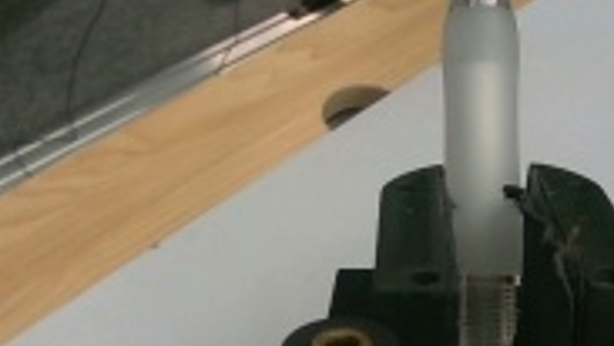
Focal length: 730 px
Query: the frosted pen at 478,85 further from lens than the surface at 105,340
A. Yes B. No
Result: B
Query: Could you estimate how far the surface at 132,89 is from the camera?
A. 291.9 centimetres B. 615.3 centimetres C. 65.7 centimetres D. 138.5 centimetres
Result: D
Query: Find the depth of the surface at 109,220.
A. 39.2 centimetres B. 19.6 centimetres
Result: A
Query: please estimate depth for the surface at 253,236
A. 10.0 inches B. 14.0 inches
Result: B
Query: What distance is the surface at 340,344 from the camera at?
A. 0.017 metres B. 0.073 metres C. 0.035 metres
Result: B
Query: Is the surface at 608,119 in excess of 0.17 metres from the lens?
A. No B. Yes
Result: B
